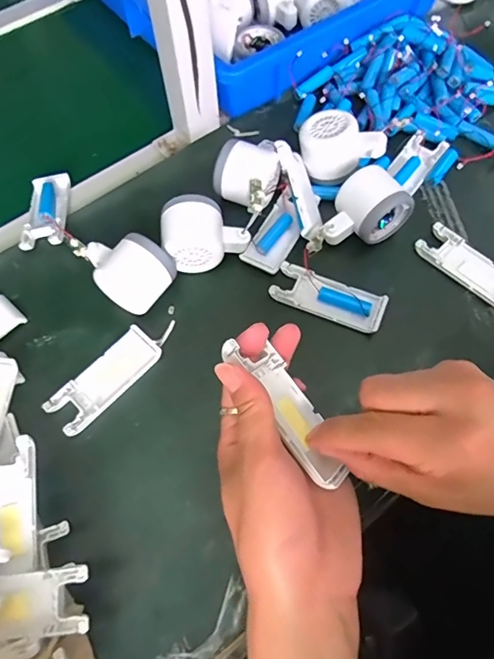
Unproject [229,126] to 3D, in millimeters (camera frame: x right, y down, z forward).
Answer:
(-20, -233, 521)

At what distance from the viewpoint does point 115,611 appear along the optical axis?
0.331m

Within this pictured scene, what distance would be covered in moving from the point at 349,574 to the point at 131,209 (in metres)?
0.396

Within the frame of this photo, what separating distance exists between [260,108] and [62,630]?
0.527m

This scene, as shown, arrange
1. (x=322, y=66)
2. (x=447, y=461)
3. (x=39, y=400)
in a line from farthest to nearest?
(x=322, y=66) → (x=39, y=400) → (x=447, y=461)

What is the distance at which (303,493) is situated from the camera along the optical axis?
233 mm

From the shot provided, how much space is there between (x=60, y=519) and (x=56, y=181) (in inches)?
13.75

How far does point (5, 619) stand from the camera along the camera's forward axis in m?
0.292

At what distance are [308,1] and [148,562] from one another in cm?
63.4

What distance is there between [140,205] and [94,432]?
24.2 cm

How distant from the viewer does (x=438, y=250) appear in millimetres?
446

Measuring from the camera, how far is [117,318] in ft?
1.402

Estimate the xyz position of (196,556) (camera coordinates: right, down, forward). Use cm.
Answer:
(-3.9, 17.6, 35.2)

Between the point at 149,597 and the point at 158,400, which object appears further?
the point at 158,400

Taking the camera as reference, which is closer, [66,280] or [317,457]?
[317,457]

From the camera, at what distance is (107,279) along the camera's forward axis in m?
0.406

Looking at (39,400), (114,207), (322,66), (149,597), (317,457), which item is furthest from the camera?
(322,66)

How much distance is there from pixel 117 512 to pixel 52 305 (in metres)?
0.206

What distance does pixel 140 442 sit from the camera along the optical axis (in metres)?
0.385

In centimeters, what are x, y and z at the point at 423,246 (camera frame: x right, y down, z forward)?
(17.4, -8.2, 44.8)

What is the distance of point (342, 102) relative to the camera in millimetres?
515

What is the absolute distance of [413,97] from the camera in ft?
1.715

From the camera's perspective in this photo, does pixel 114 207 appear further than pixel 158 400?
Yes
